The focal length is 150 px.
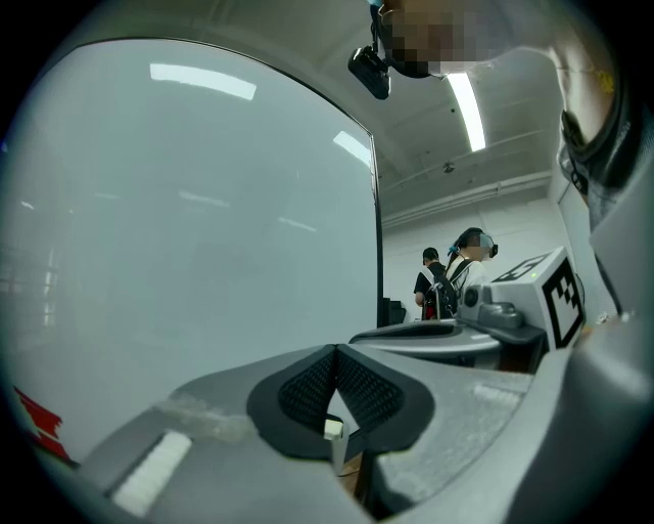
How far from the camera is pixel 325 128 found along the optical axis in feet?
0.95

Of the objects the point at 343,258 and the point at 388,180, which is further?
the point at 388,180

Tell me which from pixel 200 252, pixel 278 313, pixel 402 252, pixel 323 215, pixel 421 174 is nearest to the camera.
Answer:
pixel 200 252

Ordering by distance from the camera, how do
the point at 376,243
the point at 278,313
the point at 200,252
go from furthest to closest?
the point at 376,243, the point at 278,313, the point at 200,252

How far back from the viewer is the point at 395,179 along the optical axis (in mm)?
2659

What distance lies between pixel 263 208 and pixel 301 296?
14.2cm

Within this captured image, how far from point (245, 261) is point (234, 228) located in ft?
0.15

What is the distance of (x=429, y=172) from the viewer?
2335 millimetres

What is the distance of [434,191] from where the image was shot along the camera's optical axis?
2.52m

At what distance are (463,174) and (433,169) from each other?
0.62m

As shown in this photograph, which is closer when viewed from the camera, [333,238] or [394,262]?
[333,238]

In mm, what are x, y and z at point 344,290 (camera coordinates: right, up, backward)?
(28, -49, -283)

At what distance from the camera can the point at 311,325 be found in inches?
9.19

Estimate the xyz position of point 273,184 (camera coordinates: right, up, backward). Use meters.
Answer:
(-0.087, 0.121, -0.213)

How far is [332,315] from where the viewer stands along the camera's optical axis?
26.1 cm

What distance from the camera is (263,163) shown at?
0.667ft

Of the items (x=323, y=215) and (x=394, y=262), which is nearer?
(x=323, y=215)

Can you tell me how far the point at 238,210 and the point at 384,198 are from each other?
3467 mm

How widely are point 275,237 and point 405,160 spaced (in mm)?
3095

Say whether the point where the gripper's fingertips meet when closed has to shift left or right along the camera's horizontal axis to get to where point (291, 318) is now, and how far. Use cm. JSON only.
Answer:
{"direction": "left", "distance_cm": 6.4}

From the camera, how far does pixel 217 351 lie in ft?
0.49

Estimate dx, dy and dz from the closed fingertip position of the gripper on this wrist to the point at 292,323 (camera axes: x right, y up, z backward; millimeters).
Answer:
(-63, -35, -106)

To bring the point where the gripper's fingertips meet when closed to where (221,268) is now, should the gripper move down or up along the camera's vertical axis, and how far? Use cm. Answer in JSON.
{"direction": "up", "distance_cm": 4.8}

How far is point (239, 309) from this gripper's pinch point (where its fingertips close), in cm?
13.8

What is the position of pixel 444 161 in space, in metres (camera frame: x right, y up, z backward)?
(2.028, 1.830, -2.072)

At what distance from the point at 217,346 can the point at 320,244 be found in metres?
0.21

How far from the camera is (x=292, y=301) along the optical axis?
0.720ft
